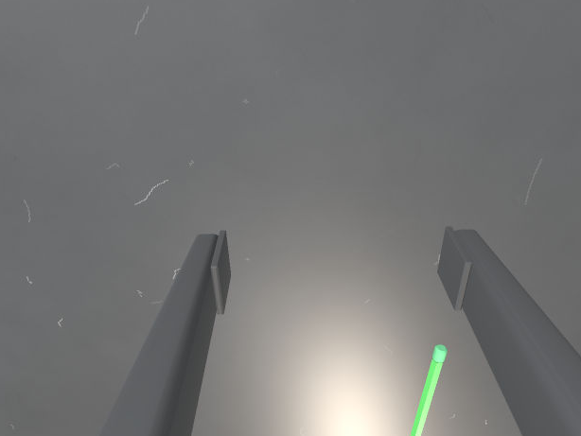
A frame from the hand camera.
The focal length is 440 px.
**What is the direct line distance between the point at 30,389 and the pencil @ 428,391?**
The distance is about 23.9 cm.

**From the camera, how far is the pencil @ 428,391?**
I'd estimate 26.7 cm.

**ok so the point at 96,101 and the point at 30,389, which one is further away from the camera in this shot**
The point at 30,389, it's more distant.

